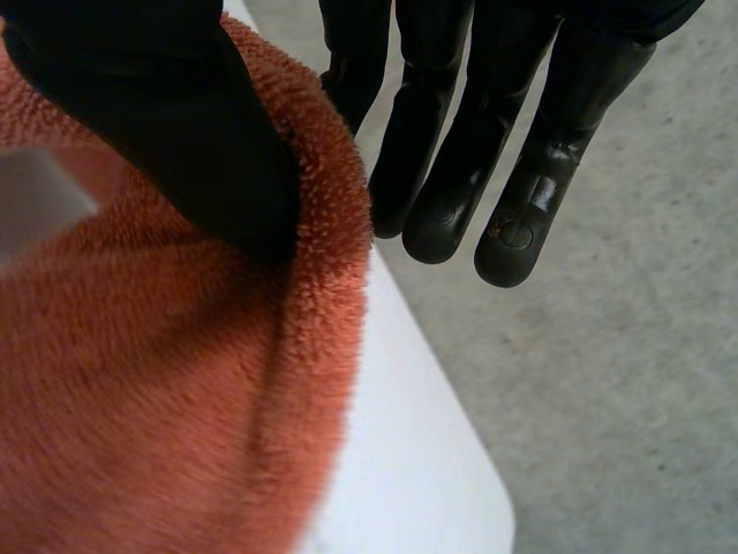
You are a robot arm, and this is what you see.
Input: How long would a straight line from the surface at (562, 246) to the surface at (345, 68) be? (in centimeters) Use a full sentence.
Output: The surface at (562, 246) and the surface at (345, 68) sit about 53.3 cm from each other.
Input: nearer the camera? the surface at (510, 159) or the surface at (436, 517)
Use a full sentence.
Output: Comparing the surface at (510, 159) with the surface at (436, 517), the nearer to the camera is the surface at (436, 517).
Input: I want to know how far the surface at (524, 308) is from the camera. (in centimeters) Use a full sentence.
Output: The camera sees the surface at (524, 308) at a depth of 62.9 cm.
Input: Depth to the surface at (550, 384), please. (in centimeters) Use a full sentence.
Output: In this image, the depth of the surface at (550, 384) is roughly 63.1 cm.
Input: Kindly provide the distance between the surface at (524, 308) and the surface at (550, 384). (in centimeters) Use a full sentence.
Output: From the surface at (524, 308) to the surface at (550, 384) it is 11.3 cm.
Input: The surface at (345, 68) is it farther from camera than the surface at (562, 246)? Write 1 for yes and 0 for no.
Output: 0
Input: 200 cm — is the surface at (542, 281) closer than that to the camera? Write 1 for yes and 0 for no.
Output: 1
